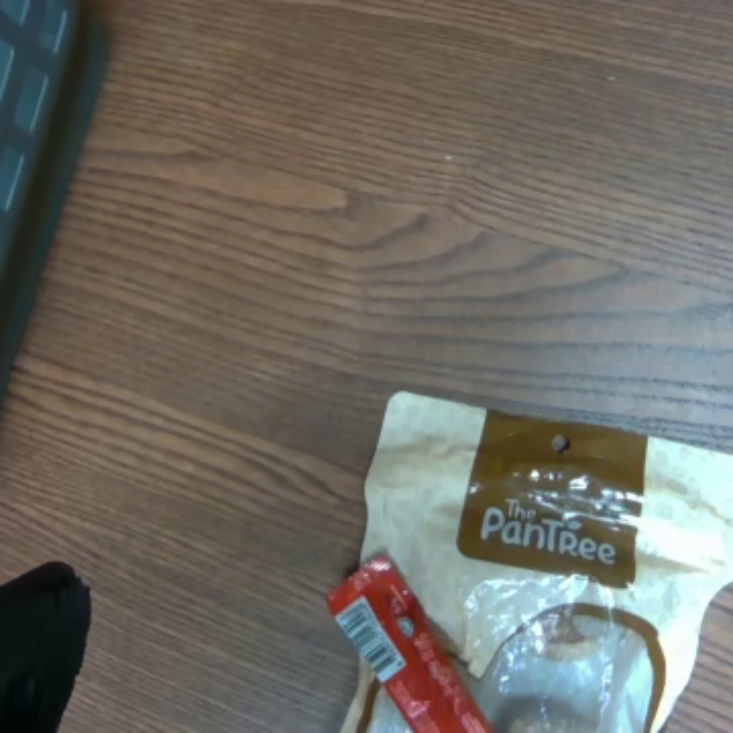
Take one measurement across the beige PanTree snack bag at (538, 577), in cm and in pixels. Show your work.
Real size ≈ 14.7 cm
Opposite edges: (363, 547), (706, 606)
Size in the image = √((706 - 363)² + (606 - 547)²) = 348 px
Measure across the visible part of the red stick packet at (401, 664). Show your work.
Real size ≈ 2.9 cm
Opposite edges: (378, 681), (437, 641)
Size in the image = √((437 - 378)² + (681 - 641)²) = 71 px
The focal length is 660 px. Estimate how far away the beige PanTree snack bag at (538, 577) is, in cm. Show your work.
Distance = focal length × real size / size in the image = 660 × 14.7 / 348 = 27.9 cm
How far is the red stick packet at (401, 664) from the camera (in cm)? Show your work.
Distance = focal length × real size / size in the image = 660 × 2.9 / 71 = 27.0 cm
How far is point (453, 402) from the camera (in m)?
0.30
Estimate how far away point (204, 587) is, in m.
0.31
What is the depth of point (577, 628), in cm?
26.2
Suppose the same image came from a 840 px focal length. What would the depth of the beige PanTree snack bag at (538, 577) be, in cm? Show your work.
Distance = focal length × real size / size in the image = 840 × 14.7 / 348 = 35.5 cm
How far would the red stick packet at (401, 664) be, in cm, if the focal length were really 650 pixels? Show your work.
Distance = focal length × real size / size in the image = 650 × 2.9 / 71 = 26.5 cm
